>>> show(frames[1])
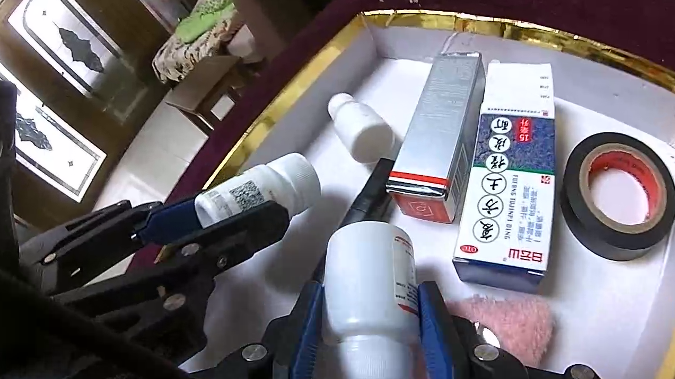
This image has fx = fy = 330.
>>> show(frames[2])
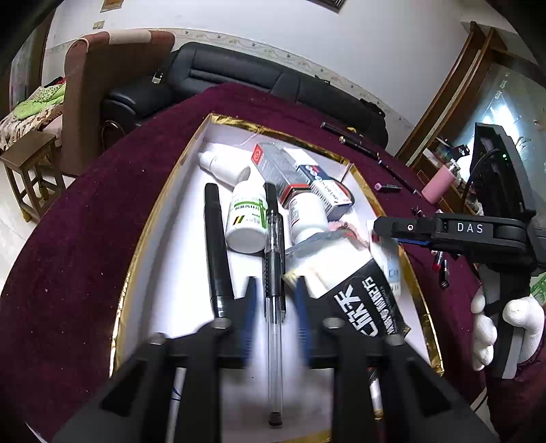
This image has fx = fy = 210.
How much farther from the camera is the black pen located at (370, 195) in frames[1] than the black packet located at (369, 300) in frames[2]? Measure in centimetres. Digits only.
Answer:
4.5
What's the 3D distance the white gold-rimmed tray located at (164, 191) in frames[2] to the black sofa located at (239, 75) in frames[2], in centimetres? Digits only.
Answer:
144.2
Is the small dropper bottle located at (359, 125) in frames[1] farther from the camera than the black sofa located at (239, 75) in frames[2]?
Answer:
No
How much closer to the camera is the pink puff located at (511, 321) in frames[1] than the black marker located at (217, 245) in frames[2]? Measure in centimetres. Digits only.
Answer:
3.8
